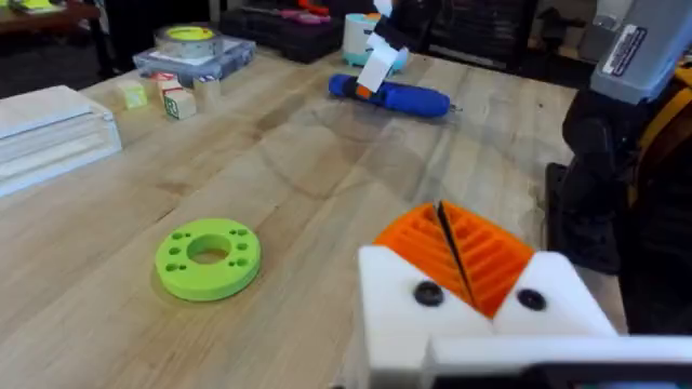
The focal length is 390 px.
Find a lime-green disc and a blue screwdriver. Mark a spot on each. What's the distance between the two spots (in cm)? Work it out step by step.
Lime-green disc: pixel (196, 281), depth ≈ 32.4 cm
Blue screwdriver: pixel (422, 102), depth ≈ 63.4 cm
Gap in the image plane ≈ 33.4 cm
Depth gap = 63.4 - 32.4 = 31.0 cm
Distance = √(gap in the image plane² + depth gap²) = √(33.4² + 31.0²) = 45.6 cm
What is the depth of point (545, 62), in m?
1.77
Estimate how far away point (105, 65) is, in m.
2.56
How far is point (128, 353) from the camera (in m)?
0.29
